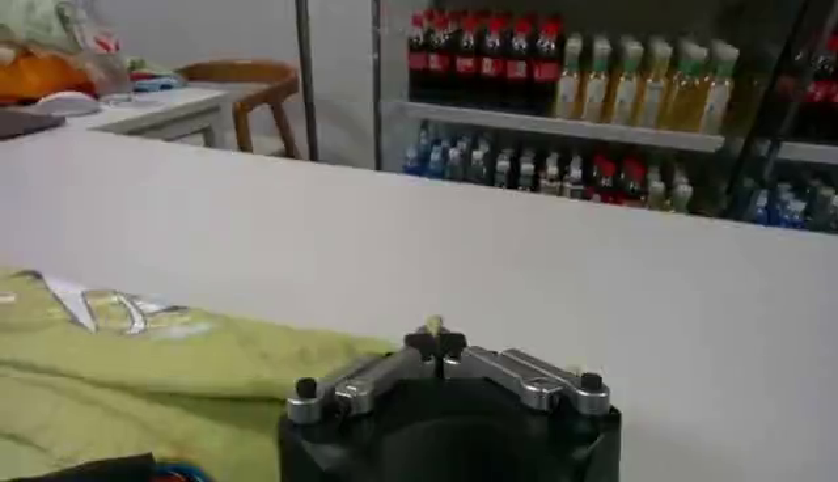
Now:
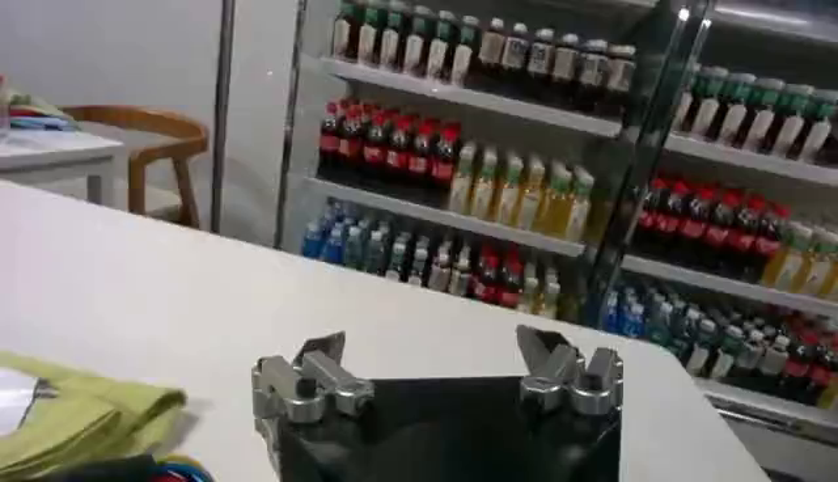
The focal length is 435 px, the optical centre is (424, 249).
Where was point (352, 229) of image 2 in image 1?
[452, 151]
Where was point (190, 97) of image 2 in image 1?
[274, 41]
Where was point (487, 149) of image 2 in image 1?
[597, 39]
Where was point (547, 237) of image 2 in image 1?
[677, 133]
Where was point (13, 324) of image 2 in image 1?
[167, 263]
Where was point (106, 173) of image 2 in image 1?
[216, 125]
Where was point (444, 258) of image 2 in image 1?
[553, 171]
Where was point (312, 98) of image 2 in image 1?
[395, 15]
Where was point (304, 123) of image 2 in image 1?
[390, 44]
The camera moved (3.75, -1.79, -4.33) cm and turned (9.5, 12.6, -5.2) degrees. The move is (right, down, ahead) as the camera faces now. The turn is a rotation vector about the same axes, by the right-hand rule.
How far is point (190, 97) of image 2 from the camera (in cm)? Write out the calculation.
In image 1: (274, 41)
Lens distortion: small
With the camera's turn undone = (274, 41) rotated by (-9.5, -12.6, 5.2) degrees = (189, 91)
Shift in y = 91 - 97 = -6 px, too small to triangulate
Depth by eye ~ 196.1 cm
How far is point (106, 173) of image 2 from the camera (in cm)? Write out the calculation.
In image 1: (216, 125)
Lens distortion: small
With the camera's turn undone = (216, 125) rotated by (-9.5, -12.6, 5.2) degrees = (105, 164)
Shift in y = 164 - 173 = -9 px, too small to triangulate
Depth by eye ~ 105.6 cm
